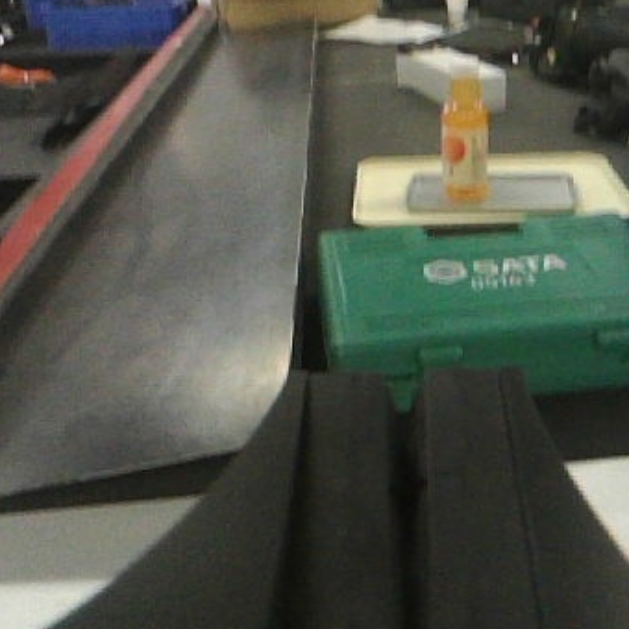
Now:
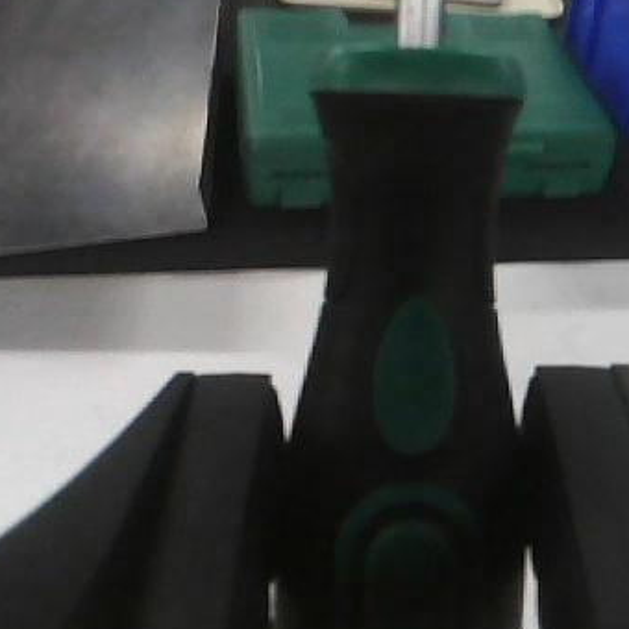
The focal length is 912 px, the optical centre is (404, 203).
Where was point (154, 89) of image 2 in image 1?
[240, 312]
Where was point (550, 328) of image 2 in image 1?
out of view
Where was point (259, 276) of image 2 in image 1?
hidden
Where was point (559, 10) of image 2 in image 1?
out of view
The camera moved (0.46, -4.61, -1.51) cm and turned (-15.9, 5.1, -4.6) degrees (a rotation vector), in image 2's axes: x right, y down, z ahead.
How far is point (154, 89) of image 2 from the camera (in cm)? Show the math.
In image 1: (240, 312)
Lens distortion: small
With the camera's turn undone = (240, 312) rotated by (15.9, -5.1, 4.6) degrees = (154, 40)
Shift in y = 40 - 89 = -49 px
Pixels from centre = 40 - 203 = -163 px
Depth = (focal length * move down - pixels from centre * move ahead) / shift = (912 * (-4.61) - (-163) * (-1.51)) / (-49) = (-4204.32 - 246.13) / (-49) = -4450.45 / (-49) = 90.8 cm
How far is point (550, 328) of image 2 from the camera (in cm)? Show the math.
In image 1: out of view, so can't triangulate
Depth by eye ~ 78.0 cm
